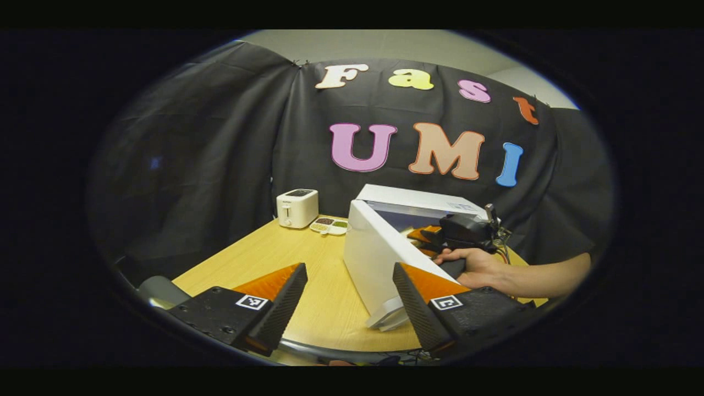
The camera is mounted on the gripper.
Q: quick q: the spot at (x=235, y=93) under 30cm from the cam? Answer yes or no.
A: no
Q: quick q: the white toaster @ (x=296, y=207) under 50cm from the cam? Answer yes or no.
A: no
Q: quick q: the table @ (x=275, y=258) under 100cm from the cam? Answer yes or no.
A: yes
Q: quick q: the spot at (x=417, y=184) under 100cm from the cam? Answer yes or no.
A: yes
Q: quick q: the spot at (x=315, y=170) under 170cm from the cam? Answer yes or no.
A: yes
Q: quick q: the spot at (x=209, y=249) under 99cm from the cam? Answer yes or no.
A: yes
